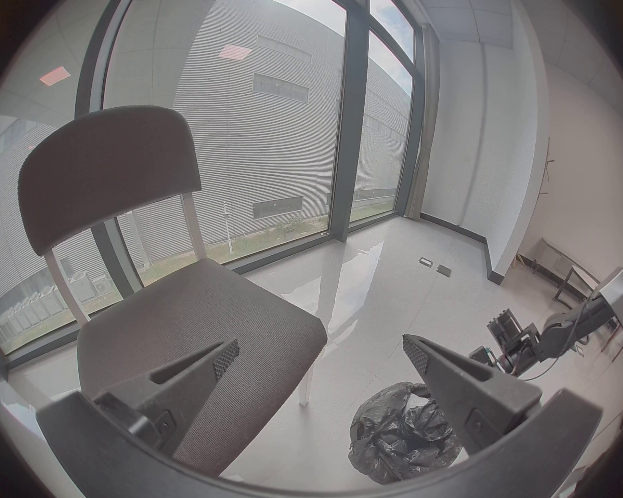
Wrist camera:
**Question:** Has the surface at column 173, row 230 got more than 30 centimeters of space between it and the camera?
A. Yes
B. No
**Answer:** A

